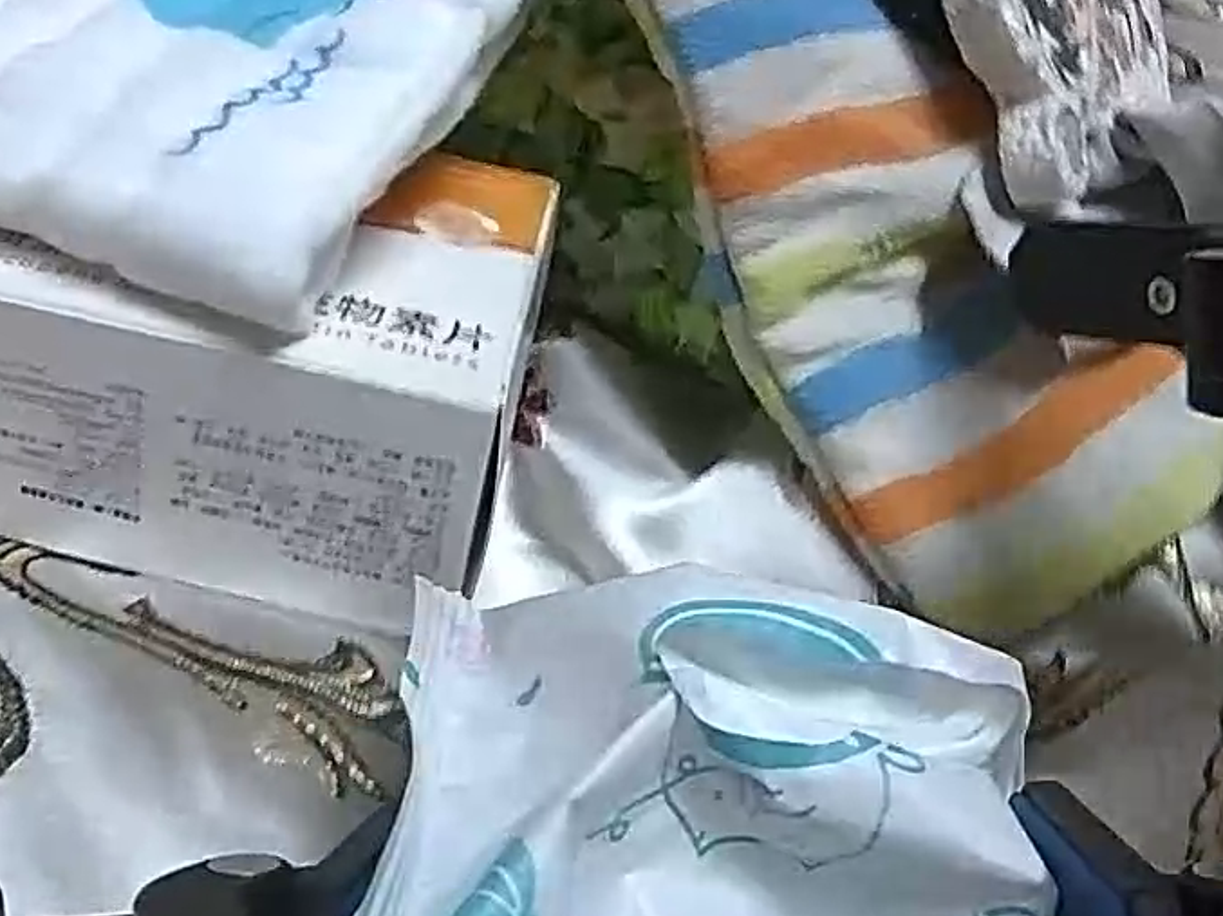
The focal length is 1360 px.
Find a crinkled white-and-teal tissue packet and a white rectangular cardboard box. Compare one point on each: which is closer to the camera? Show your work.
Crinkled white-and-teal tissue packet: at (725, 831), depth ≈ 12.8 cm
White rectangular cardboard box: at (129, 362), depth ≈ 17.0 cm
Depths: 12.8 < 17.0
Answer: crinkled white-and-teal tissue packet
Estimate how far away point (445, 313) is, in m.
0.191
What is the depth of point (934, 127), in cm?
22.5
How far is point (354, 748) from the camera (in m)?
0.171
